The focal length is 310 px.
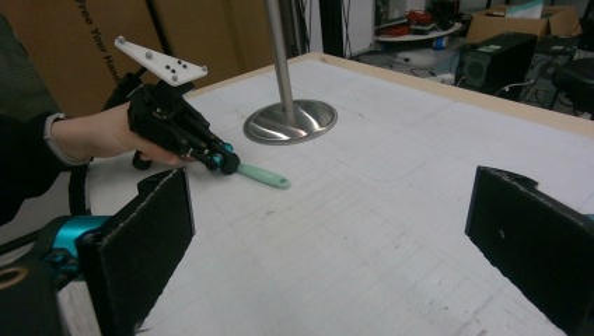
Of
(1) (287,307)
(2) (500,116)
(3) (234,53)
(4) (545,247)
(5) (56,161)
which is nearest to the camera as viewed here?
(4) (545,247)

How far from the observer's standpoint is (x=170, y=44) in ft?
5.97

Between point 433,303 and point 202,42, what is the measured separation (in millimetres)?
2010

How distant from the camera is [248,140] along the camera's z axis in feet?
1.47

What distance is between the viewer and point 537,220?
0.07m

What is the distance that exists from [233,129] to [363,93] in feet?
0.77

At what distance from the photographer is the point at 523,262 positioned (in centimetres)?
7.3

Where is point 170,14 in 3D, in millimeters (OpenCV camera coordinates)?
(-725, -880, 1738)

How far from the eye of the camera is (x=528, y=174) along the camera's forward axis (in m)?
0.31

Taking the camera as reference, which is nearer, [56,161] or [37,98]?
[56,161]

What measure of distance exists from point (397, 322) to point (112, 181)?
38.7 cm

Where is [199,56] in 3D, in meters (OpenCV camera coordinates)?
(-0.611, -0.700, 1.915)

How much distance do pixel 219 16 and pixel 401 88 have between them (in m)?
1.70

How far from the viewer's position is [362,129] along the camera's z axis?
42.8 centimetres

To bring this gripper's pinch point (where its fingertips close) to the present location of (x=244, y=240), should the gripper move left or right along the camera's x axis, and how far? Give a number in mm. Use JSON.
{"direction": "left", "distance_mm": 58}

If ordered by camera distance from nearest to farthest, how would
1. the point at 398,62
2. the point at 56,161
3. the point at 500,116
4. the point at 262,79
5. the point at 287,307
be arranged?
the point at 287,307, the point at 56,161, the point at 500,116, the point at 262,79, the point at 398,62

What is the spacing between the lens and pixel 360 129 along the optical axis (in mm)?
428

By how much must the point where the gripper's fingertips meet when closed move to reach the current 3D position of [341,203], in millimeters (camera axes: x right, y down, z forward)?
(37, 30, 198)

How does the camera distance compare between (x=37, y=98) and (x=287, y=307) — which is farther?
(x=37, y=98)

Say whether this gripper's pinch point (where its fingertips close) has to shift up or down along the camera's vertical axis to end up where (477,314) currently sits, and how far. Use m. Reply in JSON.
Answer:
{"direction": "down", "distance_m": 0.092}

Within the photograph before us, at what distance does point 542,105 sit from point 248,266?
179.2 centimetres

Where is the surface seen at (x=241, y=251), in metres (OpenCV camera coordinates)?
(-0.050, 0.076, 0.277)

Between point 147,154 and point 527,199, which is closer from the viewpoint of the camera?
point 527,199

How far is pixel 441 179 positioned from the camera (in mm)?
319

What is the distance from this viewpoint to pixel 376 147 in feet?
1.26

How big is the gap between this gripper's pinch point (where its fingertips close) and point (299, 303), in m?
0.15

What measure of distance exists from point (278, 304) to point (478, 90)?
1.76m
